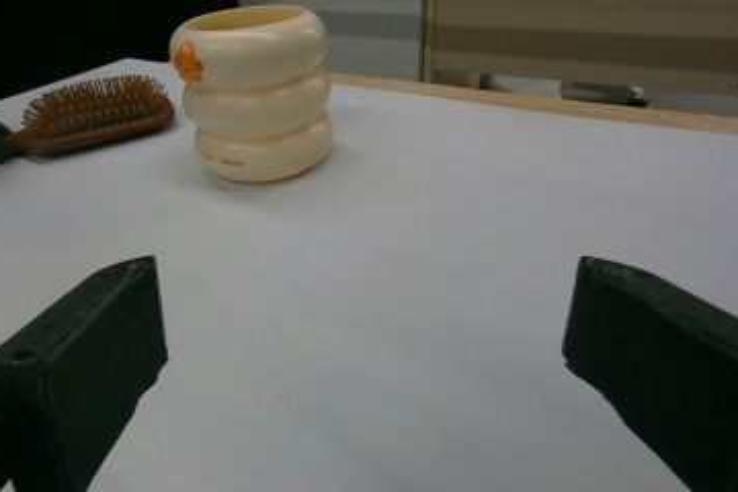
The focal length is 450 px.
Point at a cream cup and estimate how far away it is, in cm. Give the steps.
Pixel: (249, 46)
Edge pixels: (171, 47), (324, 47)
Apparent span = 324 - 171 = 153 px
Real span: about 9.5 cm
Depth = focal length * real span / apparent span = 450 * 9.5 / 153 = 27.9 cm
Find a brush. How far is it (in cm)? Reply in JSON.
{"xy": [99, 111], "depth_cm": 39.4}
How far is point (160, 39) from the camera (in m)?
1.521
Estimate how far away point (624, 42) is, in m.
1.143
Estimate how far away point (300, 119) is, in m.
0.293
